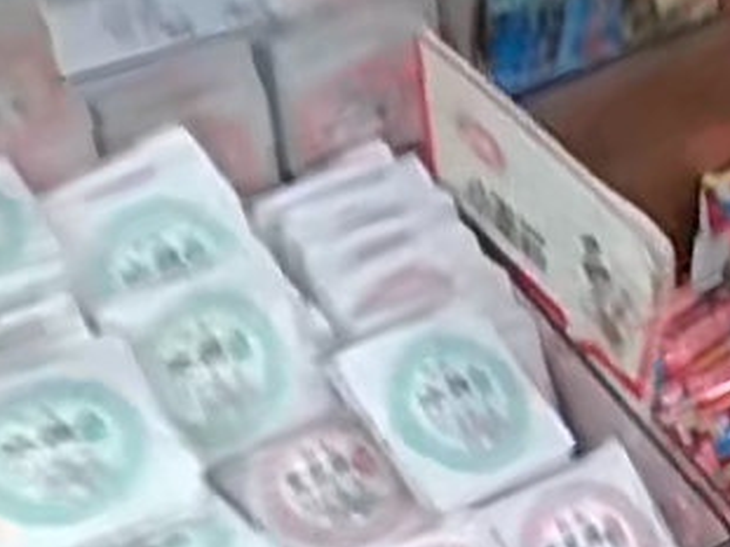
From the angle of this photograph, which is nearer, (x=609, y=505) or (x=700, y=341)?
(x=609, y=505)

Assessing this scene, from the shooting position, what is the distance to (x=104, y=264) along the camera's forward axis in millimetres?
643

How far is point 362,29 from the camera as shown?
2.522 feet

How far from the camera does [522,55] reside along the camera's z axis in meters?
0.807

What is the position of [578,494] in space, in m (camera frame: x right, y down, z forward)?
(0.097, 0.100, 0.639)

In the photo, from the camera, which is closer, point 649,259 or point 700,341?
point 649,259

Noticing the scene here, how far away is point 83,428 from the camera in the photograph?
558mm

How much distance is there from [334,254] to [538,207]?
0.104 metres

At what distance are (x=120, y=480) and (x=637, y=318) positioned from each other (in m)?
0.230

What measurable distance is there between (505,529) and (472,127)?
0.629 feet

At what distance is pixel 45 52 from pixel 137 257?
9.6 centimetres

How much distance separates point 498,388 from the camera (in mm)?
647

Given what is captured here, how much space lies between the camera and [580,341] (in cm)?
66.7

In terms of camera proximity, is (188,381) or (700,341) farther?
(700,341)

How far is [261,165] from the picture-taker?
743mm

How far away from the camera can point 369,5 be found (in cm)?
76.9

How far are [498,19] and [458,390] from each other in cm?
24.3

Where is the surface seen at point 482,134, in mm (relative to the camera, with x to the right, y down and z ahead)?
(56, -65, 680)

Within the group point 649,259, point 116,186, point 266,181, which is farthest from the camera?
point 266,181

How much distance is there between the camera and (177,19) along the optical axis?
62.3 centimetres

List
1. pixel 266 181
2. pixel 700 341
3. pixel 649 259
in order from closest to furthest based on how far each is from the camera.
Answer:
pixel 649 259
pixel 266 181
pixel 700 341

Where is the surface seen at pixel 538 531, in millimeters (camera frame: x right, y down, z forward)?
(77, 115, 629)

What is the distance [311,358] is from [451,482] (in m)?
0.088
